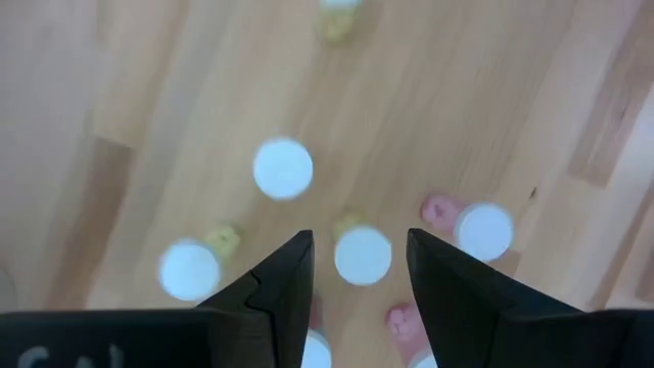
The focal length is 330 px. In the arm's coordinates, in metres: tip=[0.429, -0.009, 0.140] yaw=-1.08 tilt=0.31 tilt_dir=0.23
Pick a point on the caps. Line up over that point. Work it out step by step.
Caps: pixel (363, 256)
Where the gripper would land: (334, 208)
Error right in the picture ≈ 0.008 m
Error up in the picture ≈ -0.015 m
Picture right, in the arm's axes = (cos(yaw), sin(yaw)) = (cos(-1.08), sin(-1.08)) = (0.471, -0.882)
Picture up, in the arm's axes = (-sin(yaw), cos(yaw)) = (0.882, 0.471)
Move = error right × picture right + error up × picture up = 0.008 × (0.471, -0.882) + (-0.015) × (0.882, 0.471) = (-0.009, -0.014) m
Goal = tip + move = (0.429, -0.009) + (-0.009, -0.014) = (0.420, -0.023) m
Length of the move = √((-0.009)² + (-0.014)²) = 0.017 m
Already lined up (within 0.02 m)? 0.017 < 0.02, so yes
